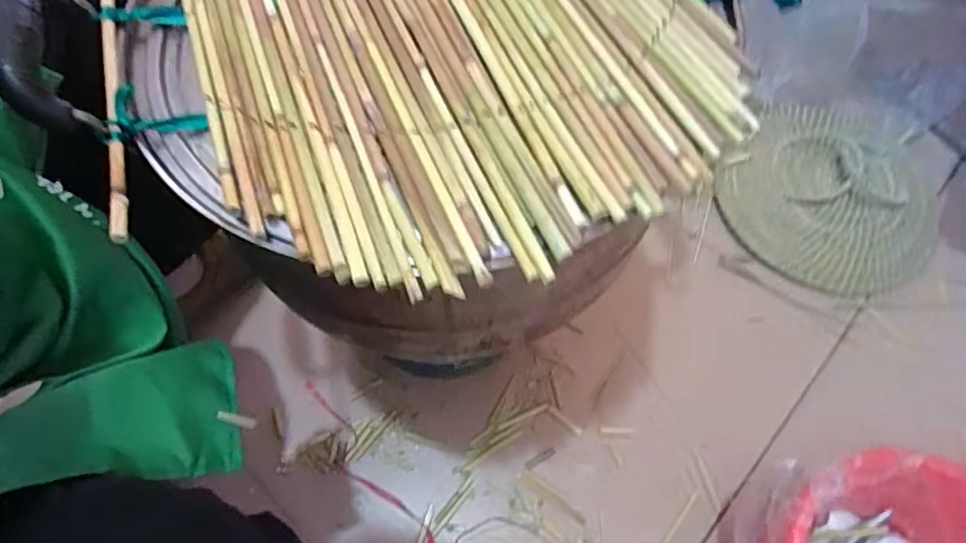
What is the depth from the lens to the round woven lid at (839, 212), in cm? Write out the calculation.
Opposite edges: (712, 197), (937, 197)
Real size across the view ≈ 30.0 cm
Size in the image = 937 - 712 = 225 px
Focal length ≈ 600 px
Distance from the camera = focal length * real size / size in the image = 600 * 30.0 / 225 = 80.0 cm
